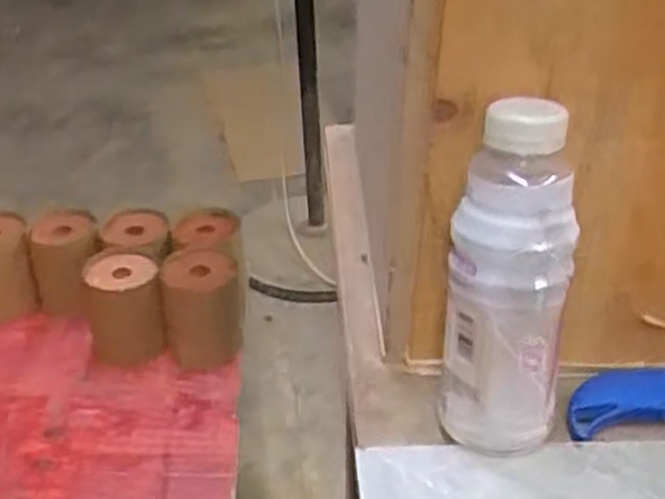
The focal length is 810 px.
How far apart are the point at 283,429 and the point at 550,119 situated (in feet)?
3.669

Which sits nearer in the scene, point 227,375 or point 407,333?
point 407,333

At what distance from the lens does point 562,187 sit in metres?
0.414

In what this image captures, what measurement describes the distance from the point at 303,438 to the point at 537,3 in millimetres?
1117

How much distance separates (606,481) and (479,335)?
0.113 meters

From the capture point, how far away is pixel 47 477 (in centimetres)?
78.3

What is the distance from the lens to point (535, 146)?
408mm

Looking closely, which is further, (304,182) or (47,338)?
(304,182)

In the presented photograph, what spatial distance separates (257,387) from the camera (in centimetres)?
151.8

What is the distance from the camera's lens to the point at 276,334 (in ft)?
5.678

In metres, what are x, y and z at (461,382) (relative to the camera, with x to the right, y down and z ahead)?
(0.072, 0.075, 0.460)

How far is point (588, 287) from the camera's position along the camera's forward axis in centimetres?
50.4

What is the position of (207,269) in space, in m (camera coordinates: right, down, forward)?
(-0.138, 0.022, 0.890)

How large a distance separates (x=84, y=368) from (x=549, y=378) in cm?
61.1

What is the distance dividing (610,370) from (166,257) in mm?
536

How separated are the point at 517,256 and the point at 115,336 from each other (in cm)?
61.7

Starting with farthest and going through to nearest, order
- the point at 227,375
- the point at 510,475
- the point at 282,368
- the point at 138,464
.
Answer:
the point at 282,368 → the point at 227,375 → the point at 138,464 → the point at 510,475

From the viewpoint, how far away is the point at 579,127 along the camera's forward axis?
447mm

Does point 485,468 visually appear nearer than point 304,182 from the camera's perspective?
Yes

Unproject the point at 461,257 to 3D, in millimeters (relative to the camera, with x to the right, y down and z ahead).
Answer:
(68, 4, 435)

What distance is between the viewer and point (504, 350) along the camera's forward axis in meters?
0.440

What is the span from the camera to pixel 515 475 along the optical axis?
46.6cm

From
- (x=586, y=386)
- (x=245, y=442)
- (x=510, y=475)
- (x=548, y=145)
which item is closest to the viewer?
(x=548, y=145)
